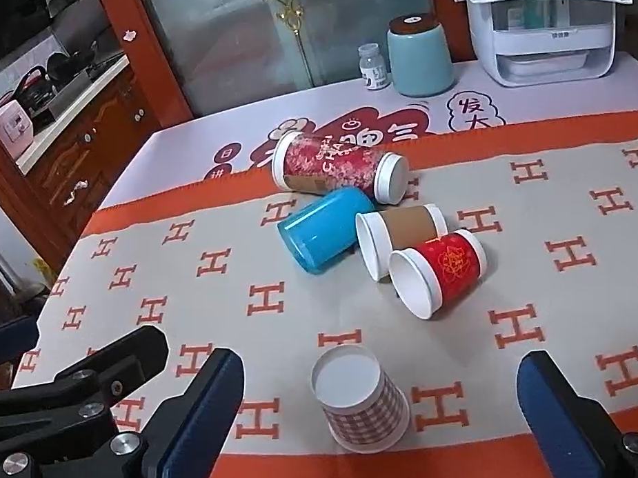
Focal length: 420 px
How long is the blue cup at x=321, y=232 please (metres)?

Approximately 0.110 metres.

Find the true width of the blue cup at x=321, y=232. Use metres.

Around 0.067 metres across.

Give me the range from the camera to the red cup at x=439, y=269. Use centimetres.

About 38.9 centimetres.

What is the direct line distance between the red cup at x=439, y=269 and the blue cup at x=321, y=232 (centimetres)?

Just about 15.0 centimetres.

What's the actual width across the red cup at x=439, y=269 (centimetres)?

It measures about 6.3 centimetres.

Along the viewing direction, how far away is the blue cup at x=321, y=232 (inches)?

Close to 18.5 inches.

